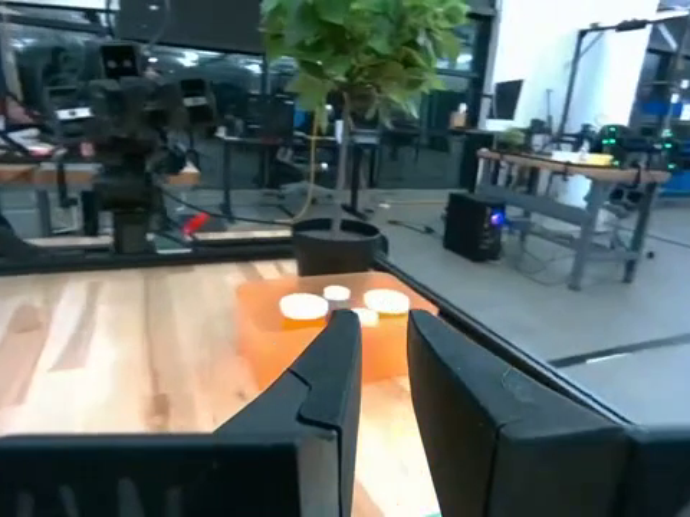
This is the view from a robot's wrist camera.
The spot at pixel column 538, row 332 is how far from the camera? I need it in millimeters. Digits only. 2492
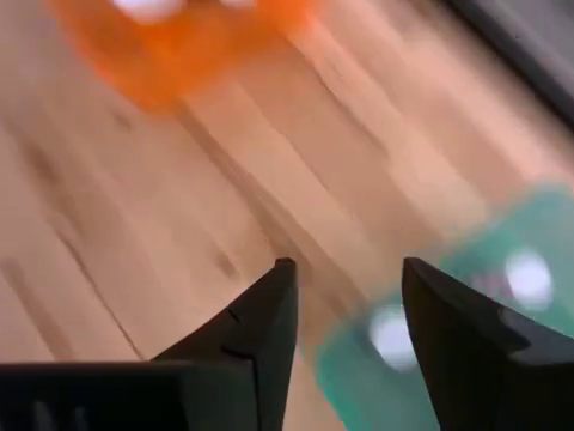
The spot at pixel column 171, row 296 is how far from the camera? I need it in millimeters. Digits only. 280
